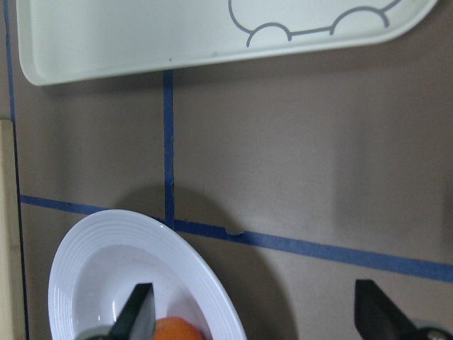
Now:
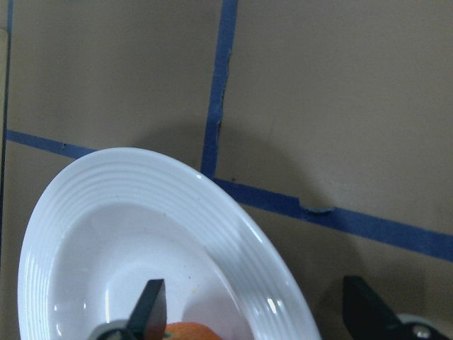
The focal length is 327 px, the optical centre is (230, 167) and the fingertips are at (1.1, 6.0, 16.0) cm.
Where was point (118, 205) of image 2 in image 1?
[113, 246]
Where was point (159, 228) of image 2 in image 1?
[142, 258]
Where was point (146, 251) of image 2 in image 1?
[136, 273]
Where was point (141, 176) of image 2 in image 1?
[126, 226]
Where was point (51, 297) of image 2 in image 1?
[74, 314]
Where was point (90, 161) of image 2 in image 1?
[91, 219]
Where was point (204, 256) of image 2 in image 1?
[173, 272]
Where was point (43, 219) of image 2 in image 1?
[63, 260]
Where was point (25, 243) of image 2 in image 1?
[52, 278]
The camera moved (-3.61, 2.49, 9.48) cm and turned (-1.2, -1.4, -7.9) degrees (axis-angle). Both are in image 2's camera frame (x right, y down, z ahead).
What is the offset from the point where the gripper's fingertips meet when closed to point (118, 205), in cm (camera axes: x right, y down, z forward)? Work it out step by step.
Same point in image 1: (113, 246)
Lens distortion: small
Corrected for the turn = (113, 246) rotated by (1.2, 1.4, 7.9) degrees = (113, 222)
Parallax in y = 222 − 205 = 17 px
Pixels from centre = 222 − 167 = 55 px
Depth = (focal length × move down − pixels from centre × move ahead) ÷ parallax = (327 × 2.49 − 55 × 9.48) ÷ 17 = (814.23 − 521.4) ÷ 17 = 292.83 ÷ 17 = 17.2 cm
Right of the camera = (x − centre x) × depth ÷ focal length = (118 − 230) × 17.2 ÷ 327 = -5.9 cm
Down from the camera = (y − centre y) × depth ÷ focal length = (205 − 167) × 17.2 ÷ 327 = 2.0 cm
Offset = (right, down, depth) − fingertips = (-5.9, 2.0, 17.2) − (1.1, 6.0, 16.0) = (-7.0, -4.0, 1.2) cm
Between the fingers? no
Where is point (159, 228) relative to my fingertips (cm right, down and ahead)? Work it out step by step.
Same point in image 1: (142, 258)
Lens distortion: small
Corrected for the turn = (142, 258) rotated by (1.2, 1.4, 7.9) degrees = (140, 238)
Parallax in x = 140 − 159 = -19 px
Pixels from centre = 140 − 230 = -90 px
Depth = (focal length × move right − pixels from centre × move ahead) ÷ parallax = (327 × (-3.61) − (-90) × 9.48) ÷ (-19) = (-1180.47 − (-853.2)) ÷ (-19) = -327.27 ÷ (-19) = 17.2 cm
Right of the camera = (x − centre x) × depth ÷ focal length = (159 − 230) × 17.2 ÷ 327 = -3.7 cm
Down from the camera = (y − centre y) × depth ÷ focal length = (228 − 167) × 17.2 ÷ 327 = 3.2 cm
Offset = (right, down, depth) − fingertips = (-3.7, 3.2, 17.2) − (1.1, 6.0, 16.0) = (-4.8, -2.8, 1.2) cm
Between the fingers? no
